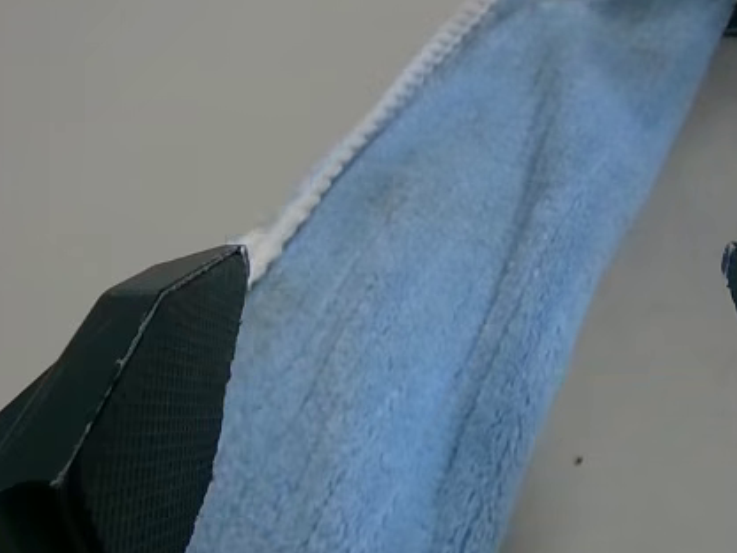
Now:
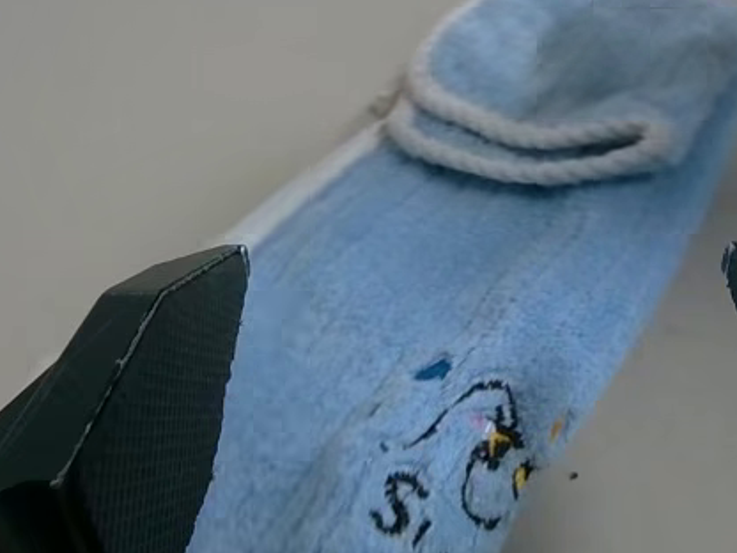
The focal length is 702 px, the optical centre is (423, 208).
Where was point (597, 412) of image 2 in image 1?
[579, 393]
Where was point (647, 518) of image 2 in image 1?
[634, 491]
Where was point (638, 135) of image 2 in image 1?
moved
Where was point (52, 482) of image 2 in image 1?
on the gripper
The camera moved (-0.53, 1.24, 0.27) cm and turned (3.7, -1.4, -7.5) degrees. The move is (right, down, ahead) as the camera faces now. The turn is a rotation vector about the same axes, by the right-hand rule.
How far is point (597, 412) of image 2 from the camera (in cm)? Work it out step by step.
Same point in image 1: (579, 393)
Lens distortion: small
Without the rotation = (579, 393) rotated by (-3.7, 1.4, 7.5) degrees = (571, 464)
Parallax in y = 464 - 412 = 52 px
Pixels from centre = 464 - 208 = 256 px
Depth = (focal length × move down - pixels from centre × move ahead) / parallax = (702 × 1.24 - 256 × 0.27) / 52 = (870.48 - 69.12) / 52 = 801.36 / 52 = 15.4 cm
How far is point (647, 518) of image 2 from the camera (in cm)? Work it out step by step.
Same point in image 1: (634, 491)
Lens distortion: small
Without the rotation = (634, 491) rotated by (-3.7, 1.4, 7.5) degrees = (616, 575)
Parallax in y = 575 - 518 = 57 px
Pixels from centre = 575 - 208 = 367 px
Depth = (focal length × move down - pixels from centre × move ahead) / parallax = (702 × 1.24 - 367 × 0.27) / 57 = (870.48 - 99.09) / 57 = 771.39 / 57 = 13.5 cm
